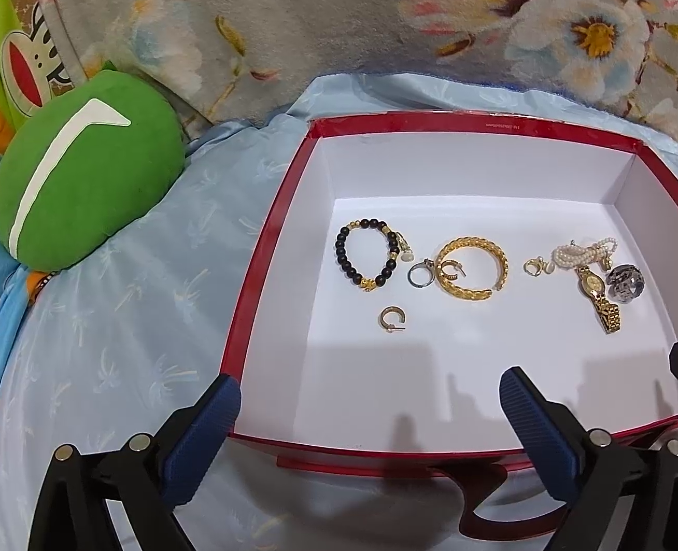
less depth (the surface at (173,439) vs the surface at (269,539)) - the surface at (173,439)
depth of the surface at (497,434) - 16.0 centimetres
farther of the surface at (437,447) and the surface at (437,257) - the surface at (437,257)
the surface at (422,528) distance from viewpoint - 13.3 centimetres
the surface at (262,42) distance from lens - 32.9 centimetres
